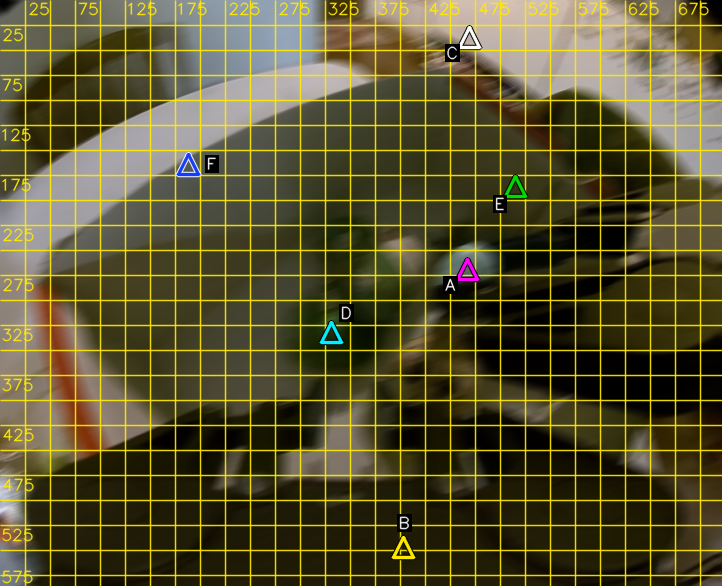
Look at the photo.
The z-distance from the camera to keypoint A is 16.8 centimeters.
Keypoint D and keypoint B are 15.1 centimeters apart.
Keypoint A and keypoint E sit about 9.8 centimeters from each other.
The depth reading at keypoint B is 4.2 centimeters.
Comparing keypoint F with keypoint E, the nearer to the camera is keypoint F.
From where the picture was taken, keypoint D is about 19.0 centimeters away.
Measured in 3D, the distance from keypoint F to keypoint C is 225.4 centimeters.
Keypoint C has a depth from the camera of 158.0 centimeters.
